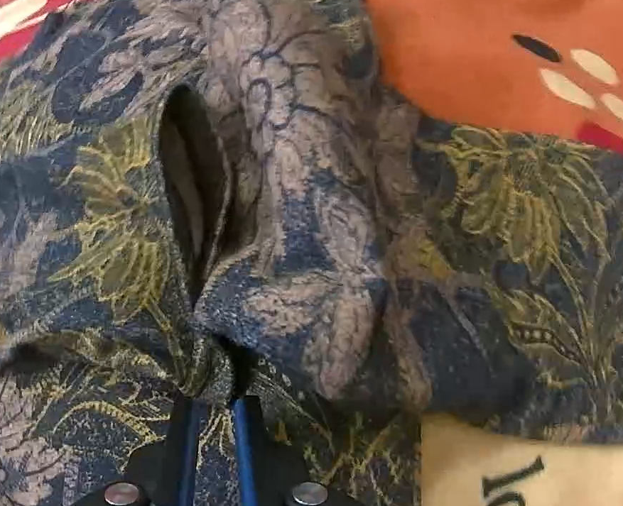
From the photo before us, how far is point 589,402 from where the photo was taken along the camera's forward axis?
0.428ft

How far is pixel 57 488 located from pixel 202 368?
7.1 cm

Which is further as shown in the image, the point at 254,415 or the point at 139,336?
the point at 139,336

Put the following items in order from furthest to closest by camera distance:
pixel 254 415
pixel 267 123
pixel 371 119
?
pixel 371 119, pixel 267 123, pixel 254 415

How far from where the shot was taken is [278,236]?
0.396 ft

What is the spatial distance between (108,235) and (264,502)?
0.405 ft

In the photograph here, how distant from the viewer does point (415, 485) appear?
11.6cm

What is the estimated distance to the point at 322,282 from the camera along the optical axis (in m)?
0.115

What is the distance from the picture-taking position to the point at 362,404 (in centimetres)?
11.9

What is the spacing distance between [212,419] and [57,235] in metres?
0.107

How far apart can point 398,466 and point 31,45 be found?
0.315 metres

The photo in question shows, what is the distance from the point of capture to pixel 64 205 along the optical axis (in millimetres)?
171

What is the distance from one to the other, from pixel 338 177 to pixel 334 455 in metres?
0.081

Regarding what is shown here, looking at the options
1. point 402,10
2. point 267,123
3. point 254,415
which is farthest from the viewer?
point 402,10

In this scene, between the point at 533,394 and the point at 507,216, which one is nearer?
the point at 533,394

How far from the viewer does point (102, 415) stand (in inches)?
5.14

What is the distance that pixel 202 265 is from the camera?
129 mm

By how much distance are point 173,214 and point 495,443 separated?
0.131 metres

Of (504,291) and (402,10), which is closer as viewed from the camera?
(504,291)

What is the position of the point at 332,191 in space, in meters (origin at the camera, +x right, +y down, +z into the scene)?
(0.006, -0.017, 0.121)

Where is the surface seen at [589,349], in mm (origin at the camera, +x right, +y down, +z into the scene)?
(110, 33, 142)

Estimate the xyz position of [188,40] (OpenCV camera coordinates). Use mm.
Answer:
(-54, -104, 187)

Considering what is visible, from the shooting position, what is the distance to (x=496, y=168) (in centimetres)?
16.6
